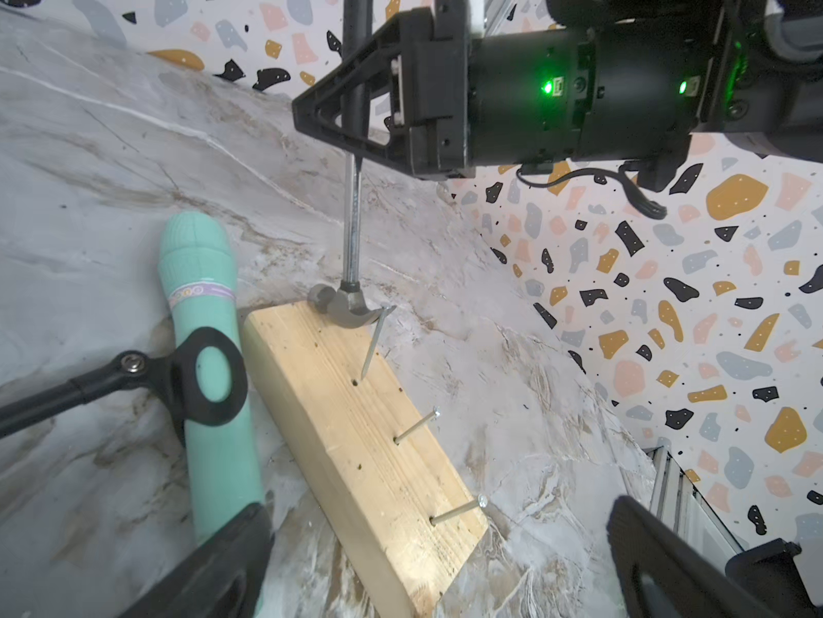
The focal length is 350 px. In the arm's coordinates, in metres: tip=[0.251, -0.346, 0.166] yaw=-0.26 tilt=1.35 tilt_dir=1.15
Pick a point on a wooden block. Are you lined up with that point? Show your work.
Wooden block: pixel (336, 427)
Spot straight below the gripper: (270, 617)
Offset right in the picture ≈ -0.001 m
Offset up in the picture ≈ 0.085 m
Picture right, in the arm's axes = (cos(yaw), sin(yaw)) = (cos(-0.26), sin(-0.26)) = (0.966, -0.257)
Picture up, in the arm's axes = (-sin(yaw), cos(yaw)) = (0.257, 0.966)
Move = offset right × picture right + offset up × picture up = -0.001 × (0.966, -0.257) + 0.085 × (0.257, 0.966) = (0.021, 0.082) m
Target = tip + move = (0.251, -0.346) + (0.021, 0.082) = (0.272, -0.264) m
Distance to move = √(0.021² + 0.082²) = 0.085 m
Lined up (within 0.02 m)? 0.085 ≥ 0.02, so no
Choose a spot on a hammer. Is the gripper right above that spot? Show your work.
Hammer: pixel (352, 230)
Spot straight below the gripper: (270, 617)
Offset right in the picture ≈ -0.041 m, after correcting for the viewing angle (in raw pixels, the point is right of the landing spot)
Offset up in the picture ≈ 0.163 m
Picture right, in the arm's axes = (cos(yaw), sin(yaw)) = (cos(-0.26), sin(-0.26)) = (0.966, -0.257)
Picture up, in the arm's axes = (-sin(yaw), cos(yaw)) = (0.257, 0.966)
Move = offset right × picture right + offset up × picture up = -0.041 × (0.966, -0.257) + 0.163 × (0.257, 0.966) = (0.002, 0.168) m
Target = tip + move = (0.251, -0.346) + (0.002, 0.168) = (0.253, -0.178) m
Distance to move = √(0.002² + 0.168²) = 0.168 m
Lined up (within 0.02 m)? 0.168 ≥ 0.02, so no
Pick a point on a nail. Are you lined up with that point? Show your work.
Nail: pixel (374, 342)
Spot straight below the gripper: (270, 617)
Offset right in the picture ≈ 0.003 m
Offset up in the picture ≈ 0.131 m
Picture right, in the arm's axes = (cos(yaw), sin(yaw)) = (cos(-0.26), sin(-0.26)) = (0.966, -0.257)
Picture up, in the arm's axes = (-sin(yaw), cos(yaw)) = (0.257, 0.966)
Move = offset right × picture right + offset up × picture up = 0.003 × (0.966, -0.257) + 0.131 × (0.257, 0.966) = (0.037, 0.126) m
Target = tip + move = (0.251, -0.346) + (0.037, 0.126) = (0.288, -0.220) m
Distance to move = √(0.037² + 0.126²) = 0.131 m
Lined up (within 0.02 m)? 0.131 ≥ 0.02, so no
